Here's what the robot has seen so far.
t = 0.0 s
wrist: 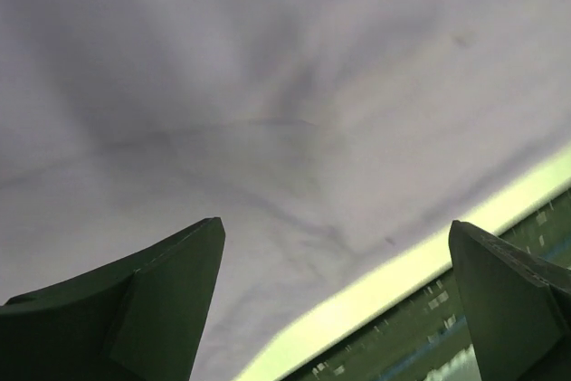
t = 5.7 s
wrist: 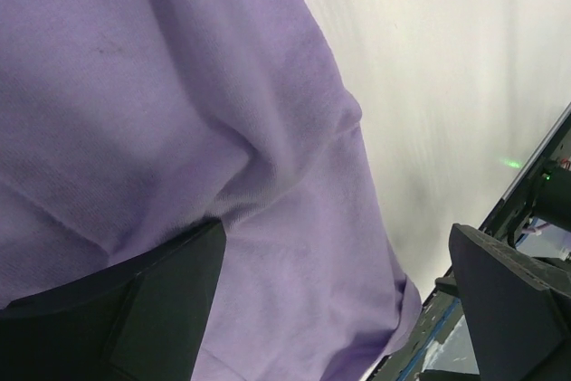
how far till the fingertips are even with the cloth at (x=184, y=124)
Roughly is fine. ~10 millimetres
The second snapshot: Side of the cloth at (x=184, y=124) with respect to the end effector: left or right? Left
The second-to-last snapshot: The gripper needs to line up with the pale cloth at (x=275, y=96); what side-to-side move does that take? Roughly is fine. Left 28 millimetres
